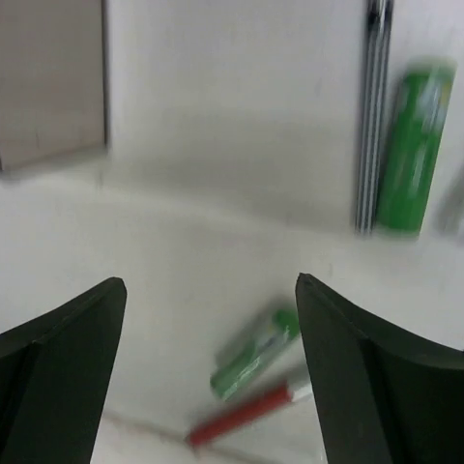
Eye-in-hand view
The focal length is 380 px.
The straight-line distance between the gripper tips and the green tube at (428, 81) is 11.1 cm.
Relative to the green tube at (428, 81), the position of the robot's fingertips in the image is lower.
